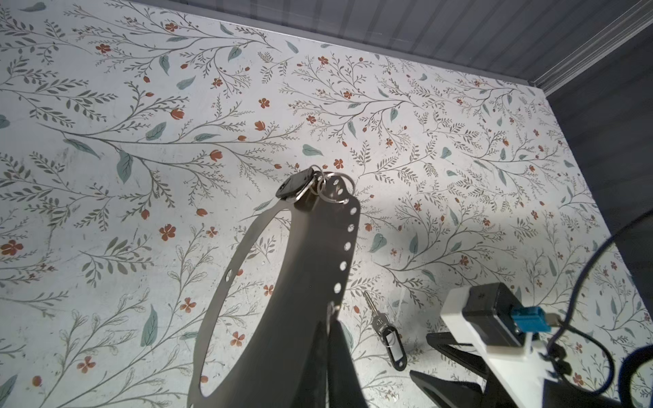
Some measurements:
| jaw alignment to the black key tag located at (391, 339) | right: 8.4 cm and down: 18.4 cm |
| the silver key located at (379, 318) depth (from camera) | 29.5 cm |
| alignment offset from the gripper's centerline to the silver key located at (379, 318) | right: 7.1 cm and down: 16.7 cm |
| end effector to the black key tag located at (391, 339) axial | 12.4 cm |
